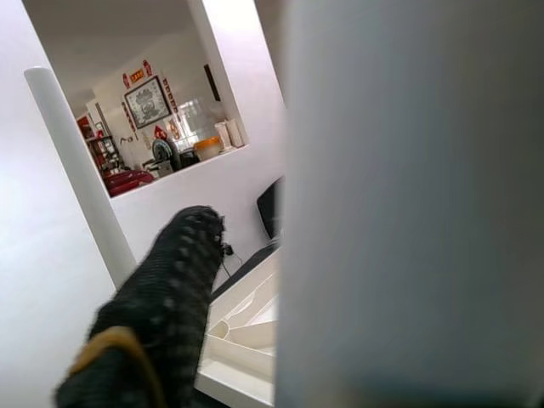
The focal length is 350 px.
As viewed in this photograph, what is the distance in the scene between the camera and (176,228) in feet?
0.265

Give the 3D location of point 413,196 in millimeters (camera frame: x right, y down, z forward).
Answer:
(18, 0, 43)

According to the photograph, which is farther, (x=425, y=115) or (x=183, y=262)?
(x=183, y=262)

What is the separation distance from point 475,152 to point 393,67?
0.026 metres

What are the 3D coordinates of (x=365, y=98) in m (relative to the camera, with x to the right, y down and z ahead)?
(0.017, -0.018, 0.063)

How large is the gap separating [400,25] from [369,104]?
0.63 inches

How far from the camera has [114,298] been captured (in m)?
0.065

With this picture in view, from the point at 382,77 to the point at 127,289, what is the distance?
0.203 ft

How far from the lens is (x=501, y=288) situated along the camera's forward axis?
4.6 centimetres

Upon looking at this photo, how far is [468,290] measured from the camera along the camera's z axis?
0.151 ft

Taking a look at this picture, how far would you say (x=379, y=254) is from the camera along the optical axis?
4.5 centimetres

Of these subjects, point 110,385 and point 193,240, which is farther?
point 193,240

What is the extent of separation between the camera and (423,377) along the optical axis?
50mm

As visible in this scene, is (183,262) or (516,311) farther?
(183,262)

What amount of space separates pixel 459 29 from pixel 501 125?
28 millimetres

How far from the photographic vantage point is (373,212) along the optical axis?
0.045 meters

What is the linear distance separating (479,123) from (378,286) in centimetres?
2.4

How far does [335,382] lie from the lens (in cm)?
5.1

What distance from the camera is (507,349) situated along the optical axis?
0.050 meters

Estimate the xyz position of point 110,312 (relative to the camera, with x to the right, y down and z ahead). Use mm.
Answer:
(-29, 21, 61)
